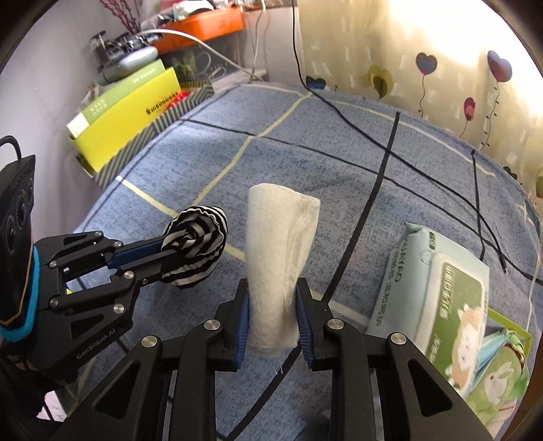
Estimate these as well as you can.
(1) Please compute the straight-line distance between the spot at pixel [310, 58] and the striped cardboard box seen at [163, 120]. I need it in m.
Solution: About 0.322 m, straight-line.
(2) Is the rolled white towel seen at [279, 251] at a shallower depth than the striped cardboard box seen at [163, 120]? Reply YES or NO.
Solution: YES
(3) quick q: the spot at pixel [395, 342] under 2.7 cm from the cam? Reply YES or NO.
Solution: NO
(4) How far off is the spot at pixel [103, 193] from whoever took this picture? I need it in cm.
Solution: 26.2 cm, roughly.
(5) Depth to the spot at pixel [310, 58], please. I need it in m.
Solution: I'd estimate 0.315 m.
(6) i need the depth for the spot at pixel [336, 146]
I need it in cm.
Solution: Estimated at 25.0 cm.
